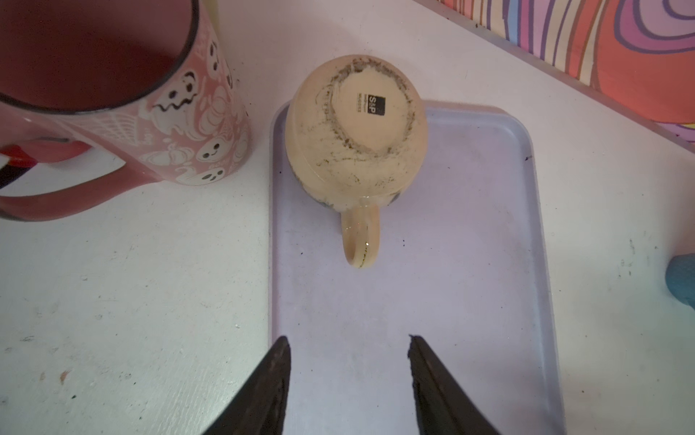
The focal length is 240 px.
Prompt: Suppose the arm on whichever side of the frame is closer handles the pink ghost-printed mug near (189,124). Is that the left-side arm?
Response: Yes

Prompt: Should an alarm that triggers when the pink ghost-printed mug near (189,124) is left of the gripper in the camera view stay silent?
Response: No

